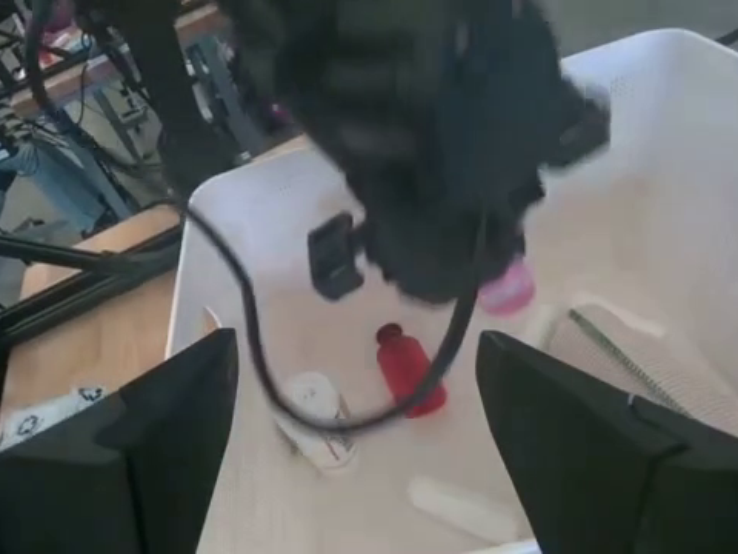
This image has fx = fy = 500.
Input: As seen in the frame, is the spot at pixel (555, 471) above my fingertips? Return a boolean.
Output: False.
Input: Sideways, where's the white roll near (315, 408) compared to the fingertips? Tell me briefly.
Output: Roughly 9 mm to the left.
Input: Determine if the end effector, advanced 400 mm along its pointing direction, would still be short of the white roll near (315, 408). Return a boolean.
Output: false
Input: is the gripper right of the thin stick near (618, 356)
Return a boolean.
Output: false
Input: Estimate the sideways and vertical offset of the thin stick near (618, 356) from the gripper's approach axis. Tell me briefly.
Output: You'd move 229 mm to the right and 143 mm down.
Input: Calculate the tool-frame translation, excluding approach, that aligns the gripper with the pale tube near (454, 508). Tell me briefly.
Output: Move 93 mm to the right and 237 mm down.
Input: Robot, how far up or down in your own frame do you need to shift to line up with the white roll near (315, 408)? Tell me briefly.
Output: Jog 167 mm down.
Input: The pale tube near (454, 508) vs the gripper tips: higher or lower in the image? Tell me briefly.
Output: The pale tube near (454, 508) is lower in the image.
